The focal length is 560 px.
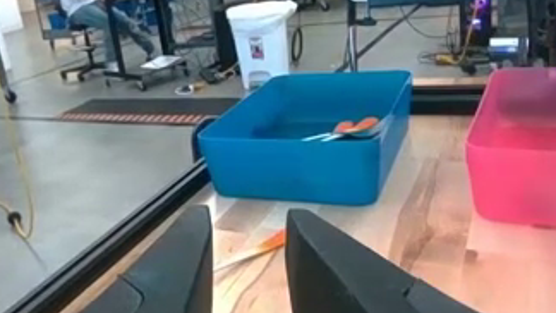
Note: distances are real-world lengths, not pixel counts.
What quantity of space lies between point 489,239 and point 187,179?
0.29 m

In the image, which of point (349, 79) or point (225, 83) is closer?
point (349, 79)

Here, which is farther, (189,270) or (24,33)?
(24,33)

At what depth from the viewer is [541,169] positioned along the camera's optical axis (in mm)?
450

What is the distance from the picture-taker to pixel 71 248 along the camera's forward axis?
2.30 meters

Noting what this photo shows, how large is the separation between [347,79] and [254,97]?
130 mm

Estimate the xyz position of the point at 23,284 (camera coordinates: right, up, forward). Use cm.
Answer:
(-99.6, -50.2, 207.1)

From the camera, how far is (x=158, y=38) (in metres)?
5.36

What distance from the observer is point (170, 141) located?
11.221ft

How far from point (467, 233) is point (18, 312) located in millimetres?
362

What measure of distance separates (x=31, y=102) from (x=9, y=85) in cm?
70.8

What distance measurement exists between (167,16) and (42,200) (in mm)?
2638

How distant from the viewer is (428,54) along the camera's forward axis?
3630 millimetres

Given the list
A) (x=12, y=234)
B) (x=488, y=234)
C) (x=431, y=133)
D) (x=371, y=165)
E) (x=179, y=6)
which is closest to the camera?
(x=488, y=234)

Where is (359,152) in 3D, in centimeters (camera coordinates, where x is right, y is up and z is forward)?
(7.0, 0.4, 51.1)

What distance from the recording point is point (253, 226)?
0.52m

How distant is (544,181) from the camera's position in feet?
1.49

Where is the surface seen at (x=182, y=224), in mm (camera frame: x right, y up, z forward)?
(-17, -12, 97)

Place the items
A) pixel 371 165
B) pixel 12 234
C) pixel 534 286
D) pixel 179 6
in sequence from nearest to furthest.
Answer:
pixel 534 286, pixel 371 165, pixel 12 234, pixel 179 6

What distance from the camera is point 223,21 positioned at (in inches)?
188.68

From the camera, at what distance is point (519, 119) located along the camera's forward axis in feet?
2.25

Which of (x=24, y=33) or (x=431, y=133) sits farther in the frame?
(x=24, y=33)

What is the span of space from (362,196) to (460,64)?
2945mm
